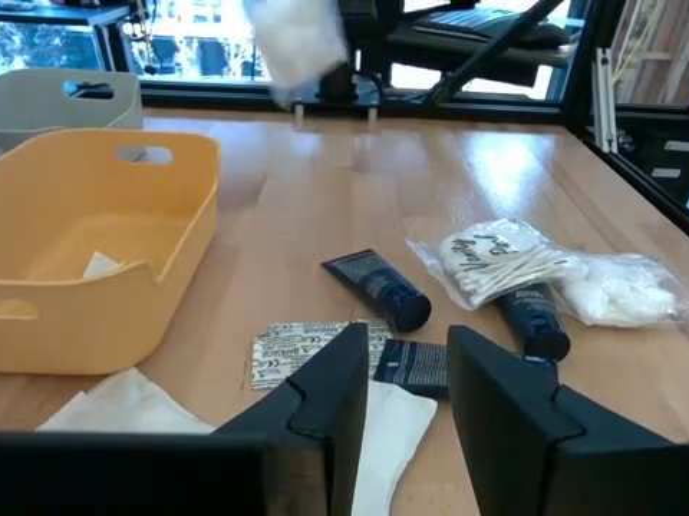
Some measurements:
- what's the real distance the point at 544,290 to the white sachet near 388,432
Roughly is fine. Write numbers in words.
- six inches
- From where this photo was taken, how far away is the white sachet near 388,432? Roughly is fine. Write numbers in words.
- ten inches
- Which has the larger depth value, the point at 307,261 or the point at 602,125?
- the point at 602,125
- How far away does the point at 544,290 sit from the point where this was shot? Roughly is fine. Write numbers in words.
- thirteen inches
- How do the point at 79,76 and the point at 533,495 compare, which is closer to the camera?
- the point at 533,495
- What distance is the point at 125,227 from the camera at? Roughly is fine. Write numbers in words.
- sixteen inches
- What's the spatial distance between the point at 79,76 and the point at 533,495? Roughly is fine. Write numbers in words.
- twenty-five inches
- What depth does the camera see the point at 577,250 at? Roughly is fine. Write numbers in words.
- sixteen inches
